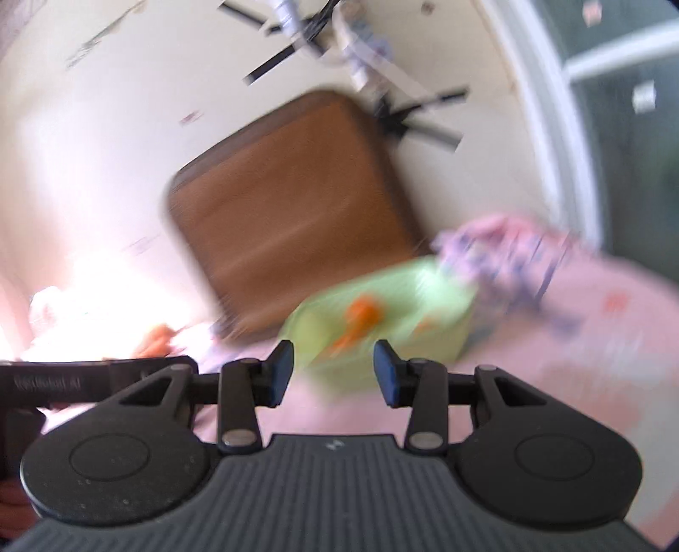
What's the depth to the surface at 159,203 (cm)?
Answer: 52.1
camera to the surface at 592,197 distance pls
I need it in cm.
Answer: 34.2
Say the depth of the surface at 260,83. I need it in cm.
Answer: 44.9
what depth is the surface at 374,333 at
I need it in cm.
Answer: 35.0
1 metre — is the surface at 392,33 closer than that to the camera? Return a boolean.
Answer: True
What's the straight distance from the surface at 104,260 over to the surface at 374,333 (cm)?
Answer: 60.0
